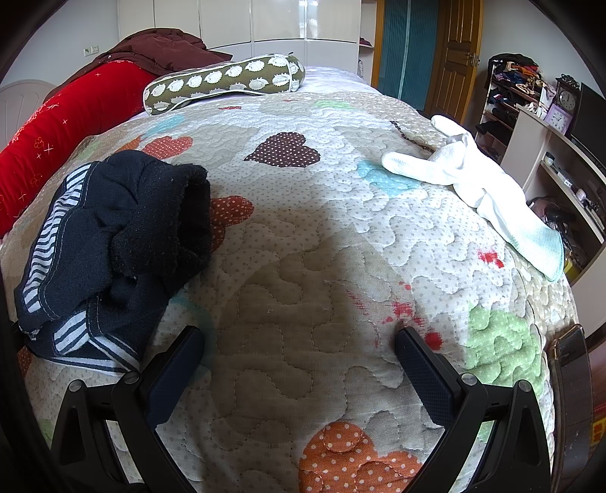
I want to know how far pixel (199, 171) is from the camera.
About 4.6 inches
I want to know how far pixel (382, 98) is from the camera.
About 15.0 inches
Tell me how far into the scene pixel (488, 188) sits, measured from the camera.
About 4.9 inches
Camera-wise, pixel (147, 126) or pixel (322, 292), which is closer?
Pixel (322, 292)
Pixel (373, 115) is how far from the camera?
About 11.7 inches
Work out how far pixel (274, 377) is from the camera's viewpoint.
About 3.5 inches
